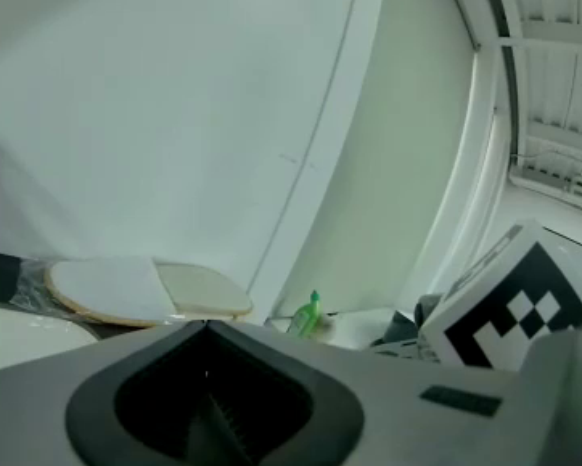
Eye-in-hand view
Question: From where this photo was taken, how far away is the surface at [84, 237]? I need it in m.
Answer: ~0.254m

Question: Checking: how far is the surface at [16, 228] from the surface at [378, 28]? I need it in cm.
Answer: ~108.5cm

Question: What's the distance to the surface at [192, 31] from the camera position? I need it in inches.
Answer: ~9.4in

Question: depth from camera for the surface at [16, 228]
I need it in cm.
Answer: ~18.5cm

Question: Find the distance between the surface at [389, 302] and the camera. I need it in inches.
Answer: ~65.7in

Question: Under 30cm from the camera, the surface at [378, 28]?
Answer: nope

